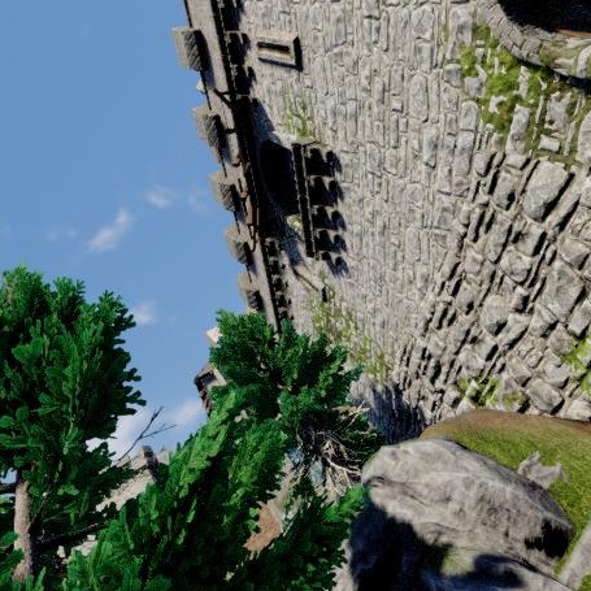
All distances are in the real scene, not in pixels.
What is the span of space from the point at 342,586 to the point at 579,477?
3572 mm

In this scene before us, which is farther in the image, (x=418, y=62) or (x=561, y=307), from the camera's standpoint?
(x=418, y=62)

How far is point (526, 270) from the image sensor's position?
6.94 metres

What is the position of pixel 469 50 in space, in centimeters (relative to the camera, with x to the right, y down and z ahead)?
(297, -419, 642)

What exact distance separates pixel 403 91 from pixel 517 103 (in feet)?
8.74

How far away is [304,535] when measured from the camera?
8.30 feet

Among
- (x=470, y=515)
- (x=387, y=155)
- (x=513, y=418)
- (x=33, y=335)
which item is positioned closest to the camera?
(x=33, y=335)

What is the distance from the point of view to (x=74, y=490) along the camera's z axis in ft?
10.2

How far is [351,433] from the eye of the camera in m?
12.1

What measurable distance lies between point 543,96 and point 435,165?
2.68 meters

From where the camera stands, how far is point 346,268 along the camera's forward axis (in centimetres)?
1366

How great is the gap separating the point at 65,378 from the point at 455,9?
755 centimetres

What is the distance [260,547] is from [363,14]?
32099 mm

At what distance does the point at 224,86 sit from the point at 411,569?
15045 millimetres

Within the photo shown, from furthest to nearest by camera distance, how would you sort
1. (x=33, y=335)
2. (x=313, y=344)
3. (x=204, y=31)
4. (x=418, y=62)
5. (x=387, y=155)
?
1. (x=204, y=31)
2. (x=313, y=344)
3. (x=387, y=155)
4. (x=418, y=62)
5. (x=33, y=335)

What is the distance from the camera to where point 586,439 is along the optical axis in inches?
225

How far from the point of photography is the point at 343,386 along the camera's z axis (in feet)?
40.3

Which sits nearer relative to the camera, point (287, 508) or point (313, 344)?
point (287, 508)

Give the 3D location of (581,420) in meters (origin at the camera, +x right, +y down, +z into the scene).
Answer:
(4.54, 1.96, 6.34)

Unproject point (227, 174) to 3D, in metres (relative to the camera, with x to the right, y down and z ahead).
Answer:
(-2.95, -5.48, 18.58)

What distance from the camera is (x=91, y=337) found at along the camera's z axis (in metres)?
3.49

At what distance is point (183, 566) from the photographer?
7.13 ft

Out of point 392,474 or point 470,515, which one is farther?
point 392,474
